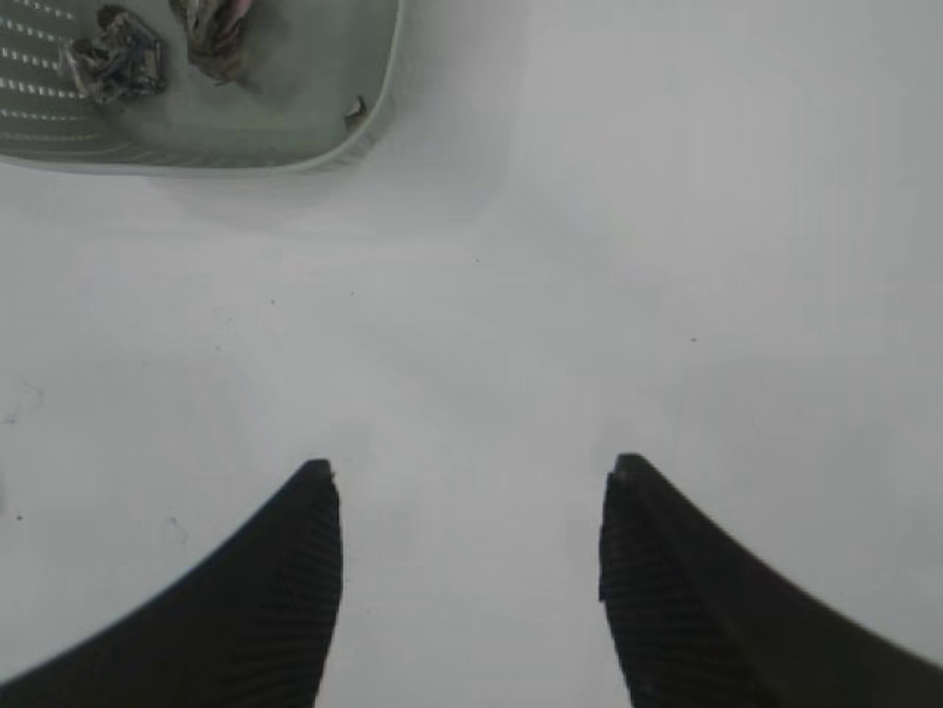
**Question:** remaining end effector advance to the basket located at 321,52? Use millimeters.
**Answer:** 224 mm

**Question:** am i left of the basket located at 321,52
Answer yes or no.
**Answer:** no

